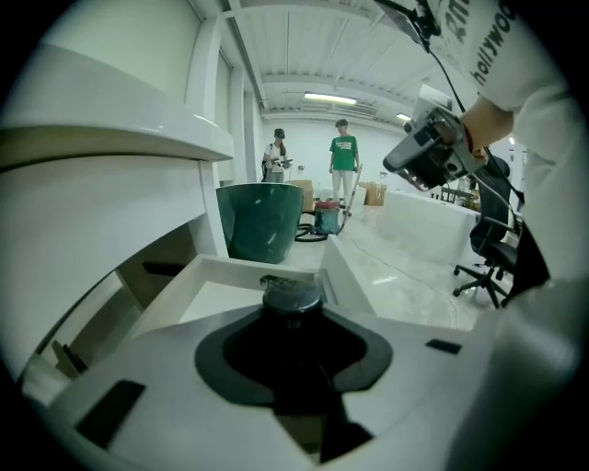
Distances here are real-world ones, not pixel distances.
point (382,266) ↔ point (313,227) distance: 0.96 m
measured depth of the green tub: 0.77 m
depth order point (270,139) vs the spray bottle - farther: no spray bottle in this image
